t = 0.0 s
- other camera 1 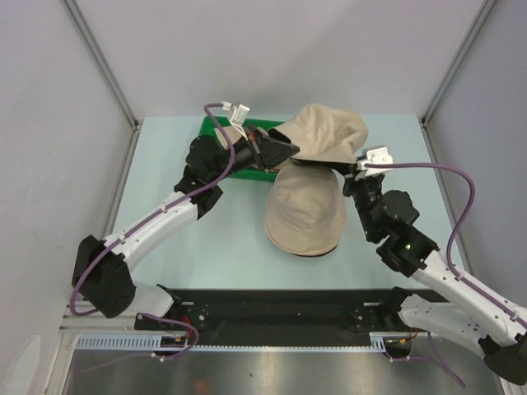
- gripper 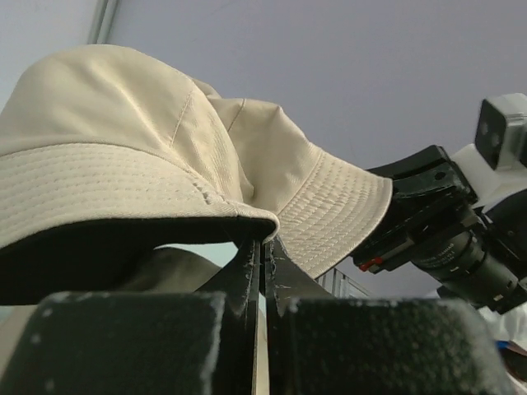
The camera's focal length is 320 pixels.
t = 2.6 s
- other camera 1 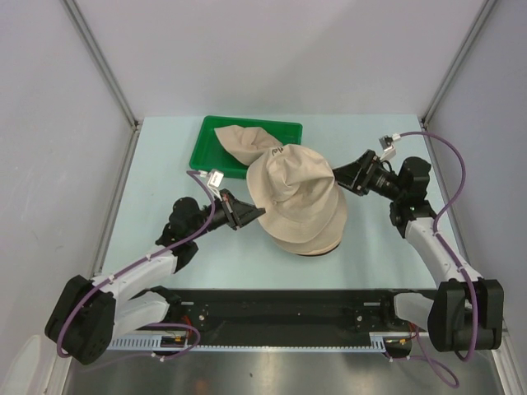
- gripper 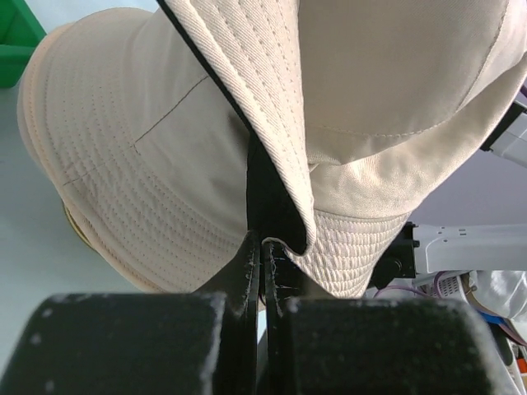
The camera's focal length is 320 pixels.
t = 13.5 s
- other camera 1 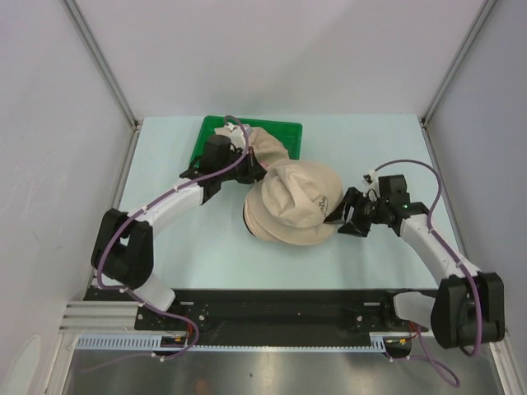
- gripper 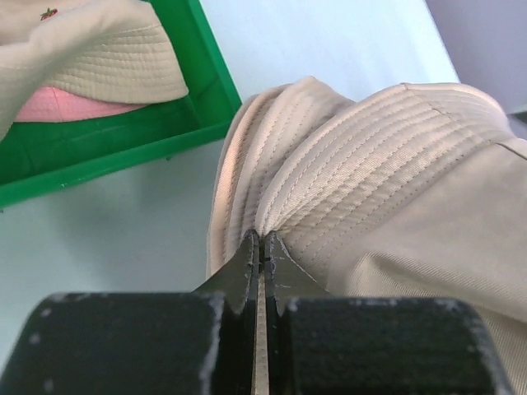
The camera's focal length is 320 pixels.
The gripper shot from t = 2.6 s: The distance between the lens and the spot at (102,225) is 20.2 cm.
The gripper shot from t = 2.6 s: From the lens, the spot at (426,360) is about 2.9 cm away.
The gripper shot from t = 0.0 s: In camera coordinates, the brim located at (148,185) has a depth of 11.8 cm.
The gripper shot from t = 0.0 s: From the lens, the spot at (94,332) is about 3.2 cm away.
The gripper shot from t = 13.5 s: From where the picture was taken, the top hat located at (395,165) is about 17.6 cm away.
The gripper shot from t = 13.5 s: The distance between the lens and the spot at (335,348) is 3.0 cm.
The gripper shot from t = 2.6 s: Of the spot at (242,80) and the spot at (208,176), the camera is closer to the spot at (242,80).
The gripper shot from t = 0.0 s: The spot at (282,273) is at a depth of 9.4 cm.
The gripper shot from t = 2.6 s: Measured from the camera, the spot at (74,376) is 3.0 cm away.
